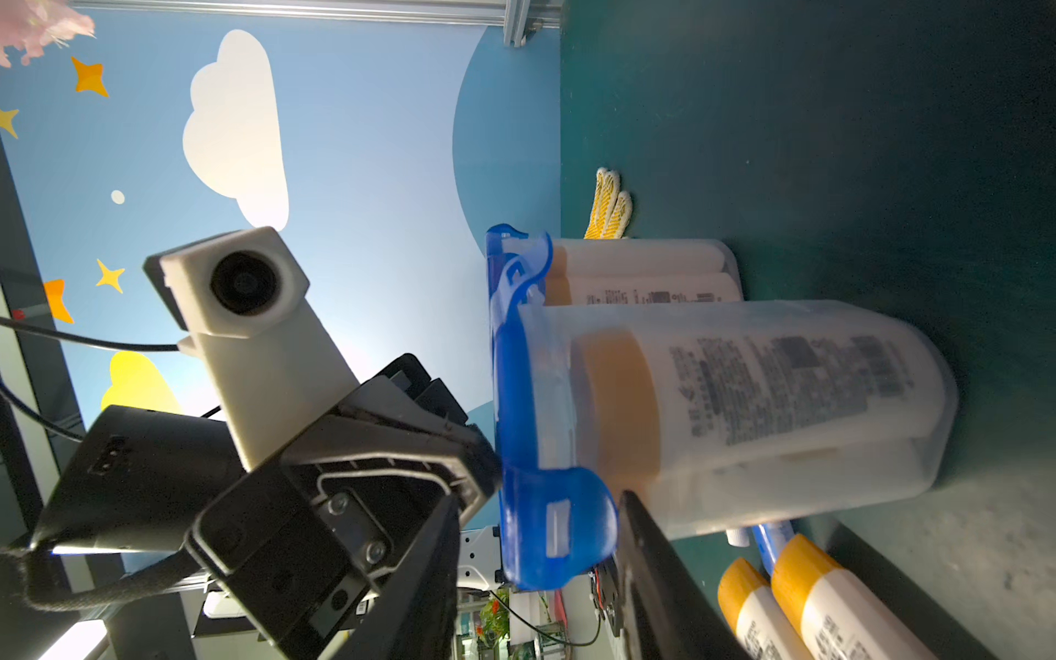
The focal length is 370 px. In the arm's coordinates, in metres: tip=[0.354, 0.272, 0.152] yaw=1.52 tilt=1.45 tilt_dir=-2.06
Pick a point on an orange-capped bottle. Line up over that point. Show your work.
Orange-capped bottle: pixel (772, 394)
Going straight down, the gripper lands at: (981, 488)
Gap right in the picture ≈ -0.008 m
Gap up in the picture ≈ 0.027 m
Picture right, in the arm's axes = (cos(yaw), sin(yaw)) = (cos(1.52), sin(1.52)) = (0.051, 0.999)
Picture up, in the arm's axes = (-sin(yaw), cos(yaw)) = (-0.999, 0.051)
Move = gap right × picture right + gap up × picture up = -0.008 × (0.051, 0.999) + 0.027 × (-0.999, 0.051) = (-0.027, -0.007) m
Target = tip + move = (0.354, 0.272) + (-0.027, -0.007) = (0.327, 0.265) m
Length of the move = √((-0.027)² + (-0.007)²) = 0.028 m
Lined up before moving (within 0.02 m)? 0.028 ≥ 0.02, so no
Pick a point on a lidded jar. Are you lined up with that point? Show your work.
Lidded jar: pixel (925, 457)
Going straight down, the gripper lands at: (981, 488)
Gap right in the picture ≈ -0.008 m
Gap up in the picture ≈ 0.006 m
Picture right, in the arm's axes = (cos(yaw), sin(yaw)) = (cos(1.52), sin(1.52)) = (0.051, 0.999)
Picture up, in the arm's axes = (-sin(yaw), cos(yaw)) = (-0.999, 0.051)
Move = gap right × picture right + gap up × picture up = -0.008 × (0.051, 0.999) + 0.006 × (-0.999, 0.051) = (-0.006, -0.008) m
Target = tip + move = (0.354, 0.272) + (-0.006, -0.008) = (0.348, 0.264) m
Length of the move = √((-0.006)² + (-0.008)²) = 0.010 m
Lined up (within 0.02 m)? 0.010 < 0.02, so yes
